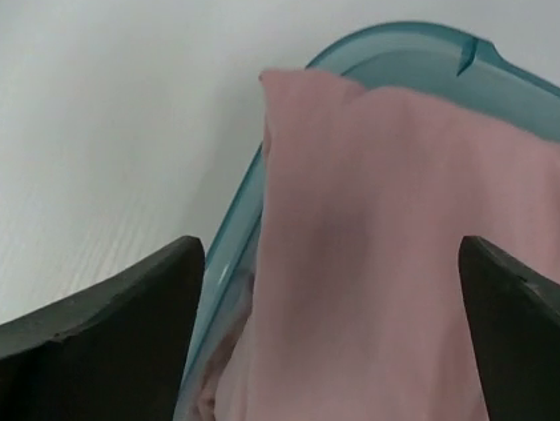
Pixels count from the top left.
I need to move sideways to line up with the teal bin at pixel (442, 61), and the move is 2.2 in to the right.
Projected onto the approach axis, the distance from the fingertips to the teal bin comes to 5.4 in.
